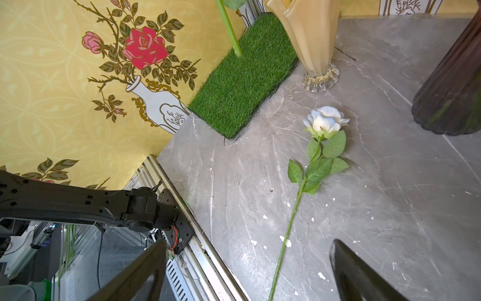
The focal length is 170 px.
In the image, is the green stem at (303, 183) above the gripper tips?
yes
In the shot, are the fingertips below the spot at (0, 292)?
no
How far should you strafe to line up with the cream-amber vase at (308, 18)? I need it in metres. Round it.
0.10 metres to the right
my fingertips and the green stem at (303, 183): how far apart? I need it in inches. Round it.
12 inches
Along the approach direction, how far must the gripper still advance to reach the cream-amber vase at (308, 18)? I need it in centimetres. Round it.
28 centimetres
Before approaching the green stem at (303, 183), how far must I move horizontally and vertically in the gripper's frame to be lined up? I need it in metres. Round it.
0.12 metres to the right; 0.13 metres down
